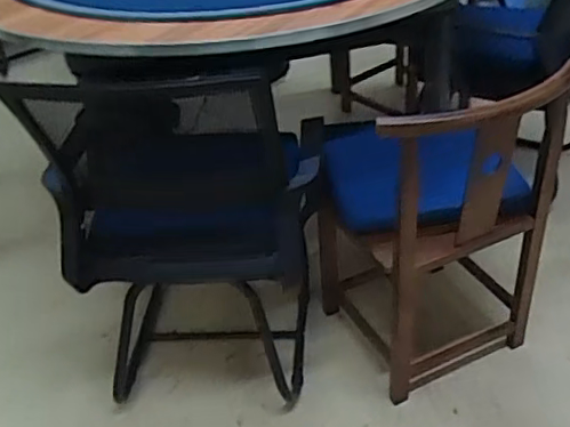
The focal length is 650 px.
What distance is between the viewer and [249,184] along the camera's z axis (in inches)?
51.45

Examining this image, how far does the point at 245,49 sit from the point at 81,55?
335mm

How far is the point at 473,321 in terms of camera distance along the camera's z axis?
5.402 ft

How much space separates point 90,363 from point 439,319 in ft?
2.859

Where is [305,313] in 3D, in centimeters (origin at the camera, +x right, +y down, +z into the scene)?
(5.3, 25.5, 166.9)

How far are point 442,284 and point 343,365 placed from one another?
0.318 meters

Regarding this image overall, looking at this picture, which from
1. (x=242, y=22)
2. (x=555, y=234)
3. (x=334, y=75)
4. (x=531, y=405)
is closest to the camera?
(x=242, y=22)

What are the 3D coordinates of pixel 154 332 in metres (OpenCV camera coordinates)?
(-0.320, 0.294, 1.621)

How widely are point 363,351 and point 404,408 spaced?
19.9 centimetres

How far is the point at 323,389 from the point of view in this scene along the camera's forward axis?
1.525 meters

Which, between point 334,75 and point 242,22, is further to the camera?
point 334,75

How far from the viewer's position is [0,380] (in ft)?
5.350

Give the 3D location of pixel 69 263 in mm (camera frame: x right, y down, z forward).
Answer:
(-423, 97, 1296)

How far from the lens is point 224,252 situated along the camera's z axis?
4.154ft

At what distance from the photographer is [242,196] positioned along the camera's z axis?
50.70 inches

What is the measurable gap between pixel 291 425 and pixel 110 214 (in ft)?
2.048

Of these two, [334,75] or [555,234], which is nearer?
[555,234]

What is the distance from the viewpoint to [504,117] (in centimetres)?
113.0

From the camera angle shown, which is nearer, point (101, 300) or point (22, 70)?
point (101, 300)

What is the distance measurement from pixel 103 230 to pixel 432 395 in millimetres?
811

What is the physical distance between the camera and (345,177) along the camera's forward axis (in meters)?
1.462

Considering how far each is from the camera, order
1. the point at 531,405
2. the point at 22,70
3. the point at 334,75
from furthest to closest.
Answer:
the point at 22,70
the point at 334,75
the point at 531,405

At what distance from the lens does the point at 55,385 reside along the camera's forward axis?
5.191 feet
